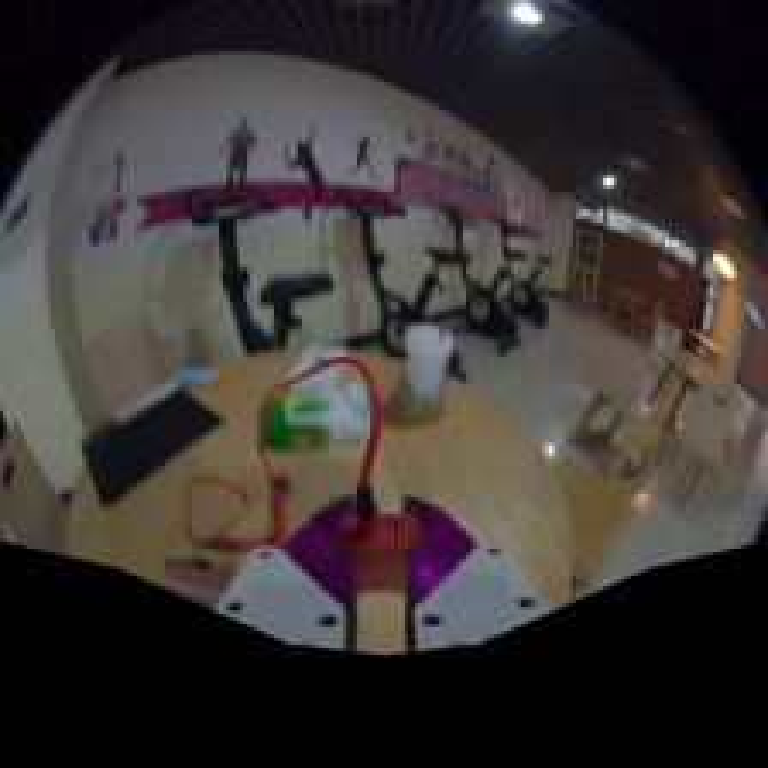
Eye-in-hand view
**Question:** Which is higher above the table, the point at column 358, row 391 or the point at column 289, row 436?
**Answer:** The point at column 358, row 391.

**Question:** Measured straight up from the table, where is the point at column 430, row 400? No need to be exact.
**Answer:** 28 millimetres.

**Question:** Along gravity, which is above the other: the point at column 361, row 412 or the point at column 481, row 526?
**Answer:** The point at column 361, row 412.

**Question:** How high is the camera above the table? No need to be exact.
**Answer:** 341 millimetres.

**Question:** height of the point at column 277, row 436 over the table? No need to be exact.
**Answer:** 19 millimetres.

